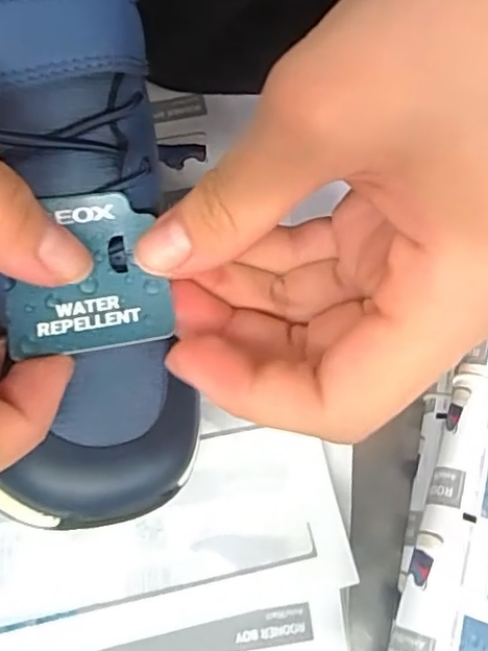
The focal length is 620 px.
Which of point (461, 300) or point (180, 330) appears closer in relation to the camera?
point (461, 300)

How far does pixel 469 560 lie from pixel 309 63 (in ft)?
0.425

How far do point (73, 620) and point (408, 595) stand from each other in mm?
93

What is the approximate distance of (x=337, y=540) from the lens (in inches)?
7.80

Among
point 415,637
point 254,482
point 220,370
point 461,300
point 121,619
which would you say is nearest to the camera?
point 461,300

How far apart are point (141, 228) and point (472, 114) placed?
0.083 metres

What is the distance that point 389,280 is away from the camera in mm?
126

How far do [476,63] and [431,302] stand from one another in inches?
1.82

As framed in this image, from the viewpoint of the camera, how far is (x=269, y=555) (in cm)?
19.5

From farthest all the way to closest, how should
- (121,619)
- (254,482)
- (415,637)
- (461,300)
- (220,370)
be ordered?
(254,482)
(121,619)
(415,637)
(220,370)
(461,300)

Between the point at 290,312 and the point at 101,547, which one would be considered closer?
the point at 290,312

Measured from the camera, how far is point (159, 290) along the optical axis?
156mm

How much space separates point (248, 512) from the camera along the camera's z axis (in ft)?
0.654

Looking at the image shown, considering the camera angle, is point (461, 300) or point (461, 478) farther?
point (461, 478)

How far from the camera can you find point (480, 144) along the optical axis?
11.7 centimetres

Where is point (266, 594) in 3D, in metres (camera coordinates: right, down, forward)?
(0.007, 0.082, 0.191)

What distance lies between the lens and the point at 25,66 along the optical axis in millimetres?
144

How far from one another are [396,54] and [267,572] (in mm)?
150

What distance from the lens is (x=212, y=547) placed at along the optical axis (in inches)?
7.64

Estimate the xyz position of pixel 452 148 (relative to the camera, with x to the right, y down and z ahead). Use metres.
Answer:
(0.039, -0.033, 0.118)

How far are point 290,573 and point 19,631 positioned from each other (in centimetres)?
7.9

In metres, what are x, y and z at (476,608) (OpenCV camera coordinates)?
(0.059, 0.072, 0.159)

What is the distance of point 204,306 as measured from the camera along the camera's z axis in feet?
0.520
